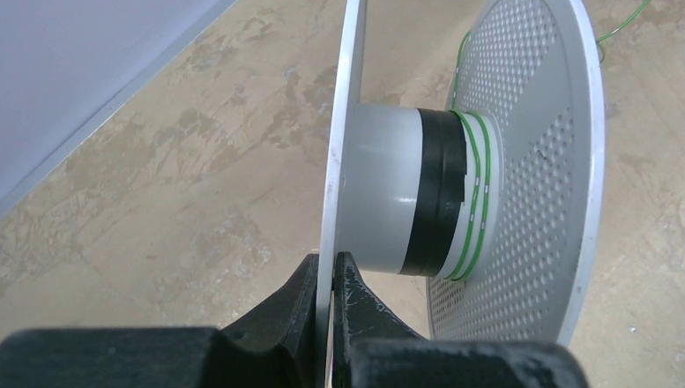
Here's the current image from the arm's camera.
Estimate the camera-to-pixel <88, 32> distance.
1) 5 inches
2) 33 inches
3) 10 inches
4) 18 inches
4
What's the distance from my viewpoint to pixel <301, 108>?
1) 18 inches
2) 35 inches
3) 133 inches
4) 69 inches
1
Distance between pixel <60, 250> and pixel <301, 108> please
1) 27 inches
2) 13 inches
2
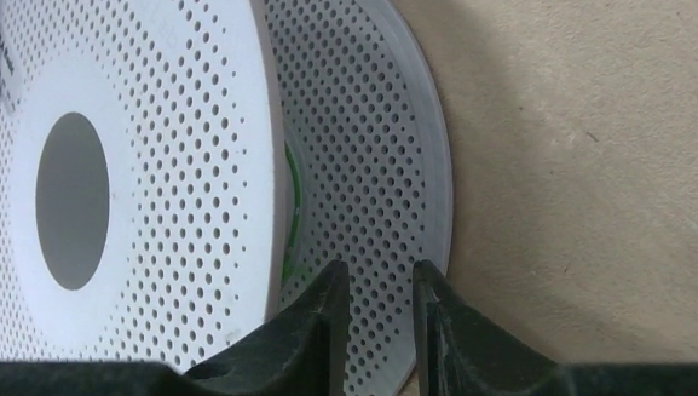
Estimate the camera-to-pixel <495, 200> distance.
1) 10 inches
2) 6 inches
2
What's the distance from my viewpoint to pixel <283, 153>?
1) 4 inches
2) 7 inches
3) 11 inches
1
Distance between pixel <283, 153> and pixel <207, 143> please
1 inch.
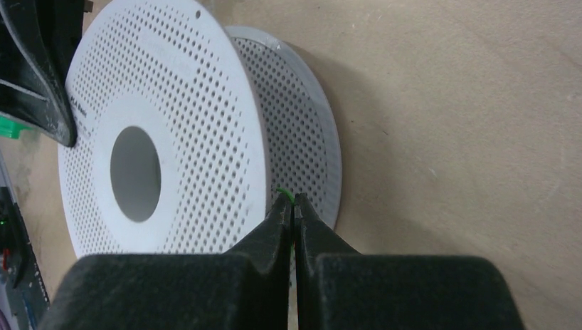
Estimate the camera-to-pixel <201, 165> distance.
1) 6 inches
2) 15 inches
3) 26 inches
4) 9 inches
1
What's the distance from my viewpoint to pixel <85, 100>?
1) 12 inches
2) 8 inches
2
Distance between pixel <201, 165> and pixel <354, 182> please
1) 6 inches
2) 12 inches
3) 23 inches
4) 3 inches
4
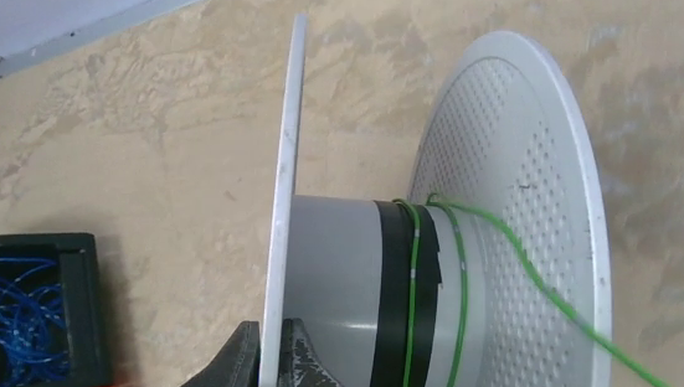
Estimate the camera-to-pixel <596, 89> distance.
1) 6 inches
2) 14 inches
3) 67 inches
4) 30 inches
2
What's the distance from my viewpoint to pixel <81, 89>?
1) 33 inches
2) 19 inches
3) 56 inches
2
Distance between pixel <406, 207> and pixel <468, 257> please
1 inch.
